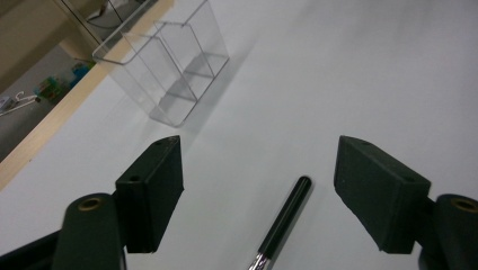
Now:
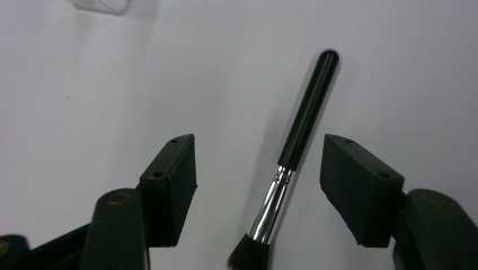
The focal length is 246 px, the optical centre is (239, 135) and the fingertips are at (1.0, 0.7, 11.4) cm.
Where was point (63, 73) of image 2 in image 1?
[124, 155]
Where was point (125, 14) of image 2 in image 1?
[180, 127]
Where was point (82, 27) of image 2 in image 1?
[149, 130]
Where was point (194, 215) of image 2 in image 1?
out of view
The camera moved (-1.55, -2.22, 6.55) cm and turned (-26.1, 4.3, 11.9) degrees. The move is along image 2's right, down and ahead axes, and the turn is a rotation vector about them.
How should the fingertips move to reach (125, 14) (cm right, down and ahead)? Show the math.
In image 1: (180, 127)
Lens distortion: small, but the point shifts too little to triangulate reliably
Depth ~ 19.4 cm
Right of the camera ~ -9.1 cm
Down from the camera ~ -9.7 cm
Offset = (right, down, depth) - fingertips = (-9.1, -9.7, 19.4) - (1.0, 0.7, 11.4) = (-10.1, -10.4, 8.0) cm
Between the fingers? no
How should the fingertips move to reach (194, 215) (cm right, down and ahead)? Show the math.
In image 1: out of view, so can't triangulate
Depth ~ 16.8 cm
Right of the camera = (x - centre x) * depth / focal length = (194 - 239) * 16.8 / 246 = -3.1 cm
Down from the camera = (y - centre y) * depth / focal length = (215 - 135) * 16.8 / 246 = 5.5 cm
Offset = (right, down, depth) - fingertips = (-3.1, 5.5, 16.8) - (1.0, 0.7, 11.4) = (-4.1, 4.8, 5.4) cm
Between the fingers? no
